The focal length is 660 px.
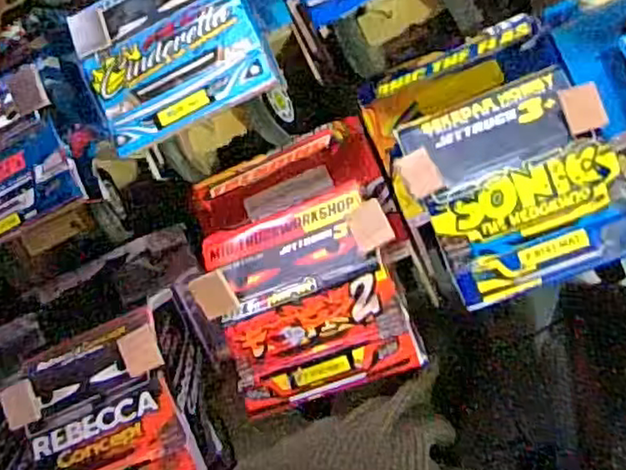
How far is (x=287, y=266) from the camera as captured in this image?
374 mm

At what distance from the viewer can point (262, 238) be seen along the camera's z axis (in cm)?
38.6

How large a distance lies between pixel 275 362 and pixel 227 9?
19.7 cm

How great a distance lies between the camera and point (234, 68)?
356 mm

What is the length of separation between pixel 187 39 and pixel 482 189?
0.18 metres

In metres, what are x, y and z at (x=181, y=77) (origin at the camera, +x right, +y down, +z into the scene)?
(-0.075, -0.090, 0.366)

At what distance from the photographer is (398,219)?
438 millimetres

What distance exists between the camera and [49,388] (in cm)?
40.4

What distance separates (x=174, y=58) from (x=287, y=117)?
0.08m

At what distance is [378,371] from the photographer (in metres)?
0.36

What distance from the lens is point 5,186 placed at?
0.38 metres

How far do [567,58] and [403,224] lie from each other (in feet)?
0.48

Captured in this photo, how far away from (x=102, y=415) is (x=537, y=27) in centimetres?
35.5

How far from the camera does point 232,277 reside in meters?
0.38

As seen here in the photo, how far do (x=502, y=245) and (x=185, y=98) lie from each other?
0.625 ft

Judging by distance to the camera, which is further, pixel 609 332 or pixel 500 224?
pixel 609 332

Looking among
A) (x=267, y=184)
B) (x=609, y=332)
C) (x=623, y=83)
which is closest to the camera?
(x=623, y=83)

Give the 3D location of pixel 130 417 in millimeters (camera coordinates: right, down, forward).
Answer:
(-106, 103, 387)

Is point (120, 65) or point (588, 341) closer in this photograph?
point (120, 65)

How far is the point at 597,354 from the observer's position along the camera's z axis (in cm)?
61.4

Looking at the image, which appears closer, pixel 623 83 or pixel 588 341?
pixel 623 83

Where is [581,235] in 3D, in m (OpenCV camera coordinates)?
(0.137, -0.001, 0.343)

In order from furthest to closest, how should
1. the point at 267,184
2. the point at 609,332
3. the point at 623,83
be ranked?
the point at 609,332 → the point at 267,184 → the point at 623,83
